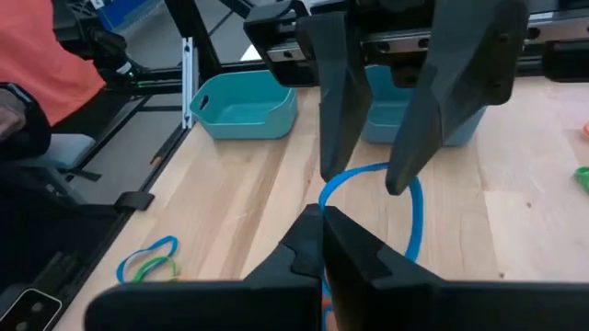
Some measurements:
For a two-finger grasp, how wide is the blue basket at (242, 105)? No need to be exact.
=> Around 6 inches.
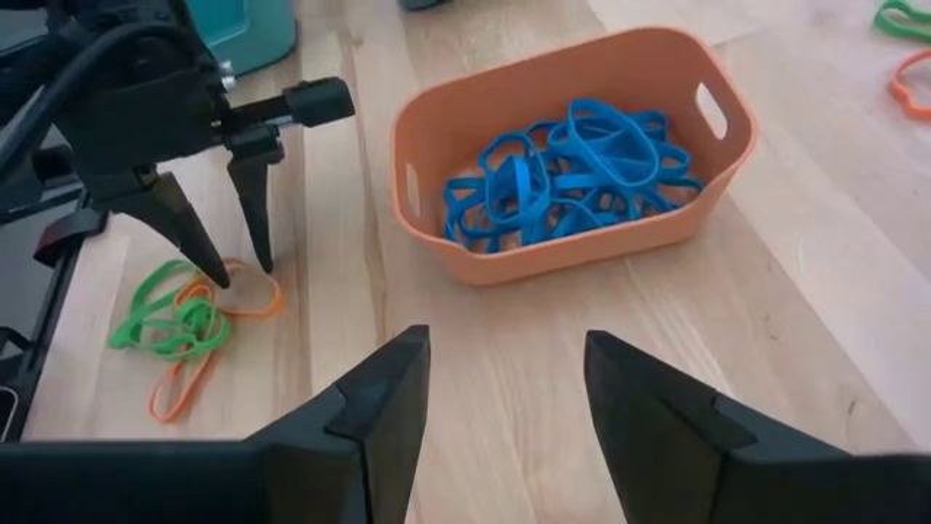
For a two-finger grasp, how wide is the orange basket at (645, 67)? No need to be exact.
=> Around 4 inches.
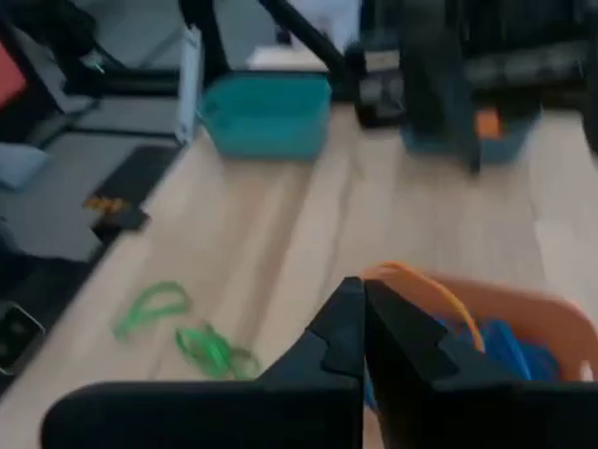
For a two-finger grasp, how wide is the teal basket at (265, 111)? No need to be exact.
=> Around 6 inches.
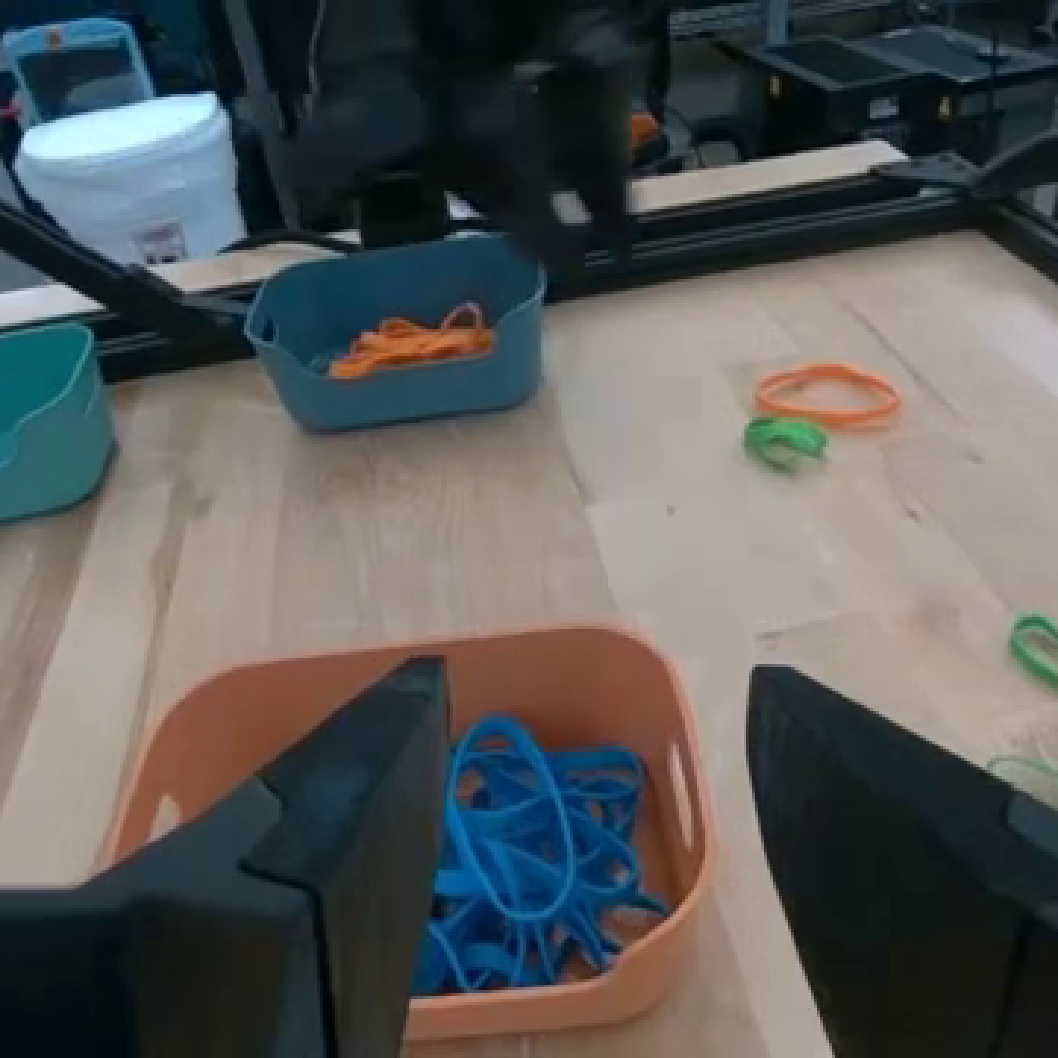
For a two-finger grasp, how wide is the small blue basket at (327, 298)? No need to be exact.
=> Around 6 inches.
